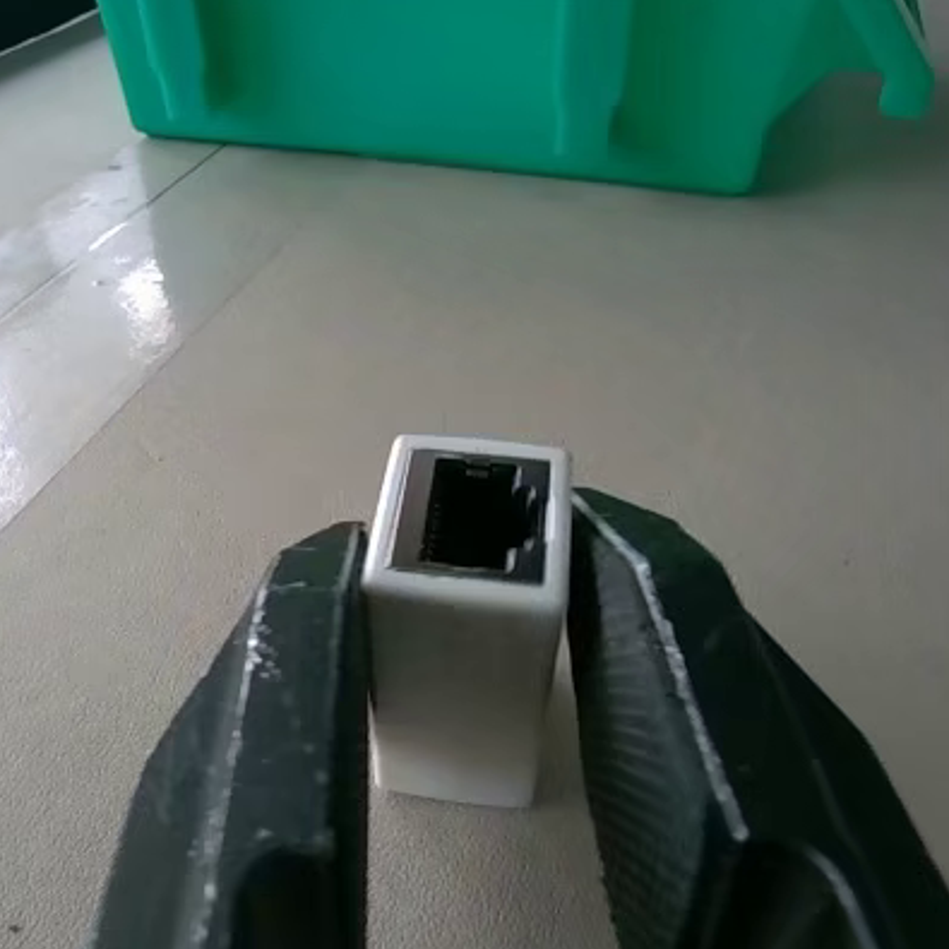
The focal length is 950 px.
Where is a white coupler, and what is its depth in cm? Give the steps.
Pixel: (455, 659)
Edge pixels: (443, 799), (480, 441)
Span in the image = √((480 - 443)² + (799 - 441)²) = 360 px
Physical span ≈ 3.8 cm
Depth = focal length × physical span / span in the image = 950 × 3.8 / 360 = 10.0 cm
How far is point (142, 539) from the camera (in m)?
0.135
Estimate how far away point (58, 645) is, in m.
0.122
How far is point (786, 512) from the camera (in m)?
0.130
